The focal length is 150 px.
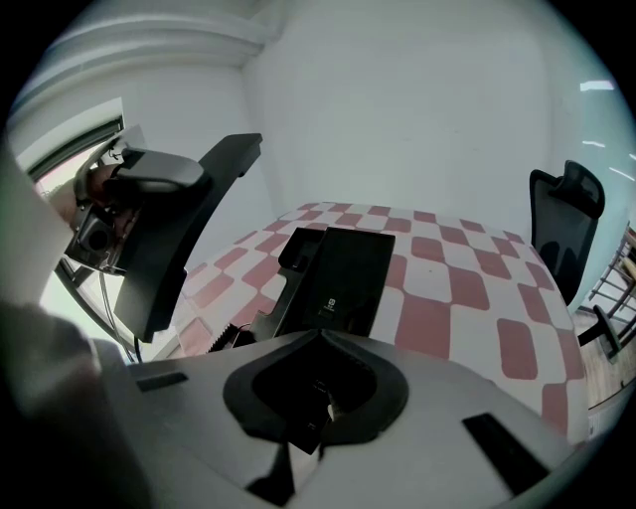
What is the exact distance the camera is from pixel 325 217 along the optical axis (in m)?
0.460

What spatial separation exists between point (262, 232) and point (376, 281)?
0.407 m

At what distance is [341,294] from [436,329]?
0.446 feet

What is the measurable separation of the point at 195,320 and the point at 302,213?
440mm

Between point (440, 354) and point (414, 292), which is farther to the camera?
point (414, 292)

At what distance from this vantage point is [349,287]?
11.7 centimetres

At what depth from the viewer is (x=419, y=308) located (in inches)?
6.61

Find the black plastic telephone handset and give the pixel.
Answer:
[173, 239]

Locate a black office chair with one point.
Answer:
(560, 229)

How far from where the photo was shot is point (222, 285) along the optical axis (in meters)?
0.261

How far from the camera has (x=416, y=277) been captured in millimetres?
210

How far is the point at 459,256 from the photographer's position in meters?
0.227

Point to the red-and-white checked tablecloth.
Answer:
[466,299]

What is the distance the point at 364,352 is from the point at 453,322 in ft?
0.530

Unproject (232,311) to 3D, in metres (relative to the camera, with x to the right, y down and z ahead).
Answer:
(-0.138, 0.090, 0.207)

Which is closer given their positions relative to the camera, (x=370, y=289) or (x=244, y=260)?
(x=370, y=289)

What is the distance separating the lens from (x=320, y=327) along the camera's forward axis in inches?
4.71

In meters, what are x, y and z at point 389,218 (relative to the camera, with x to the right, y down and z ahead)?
(0.194, -0.102, 0.394)

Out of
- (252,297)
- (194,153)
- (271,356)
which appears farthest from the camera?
(194,153)

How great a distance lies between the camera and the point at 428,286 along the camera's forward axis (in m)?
0.191
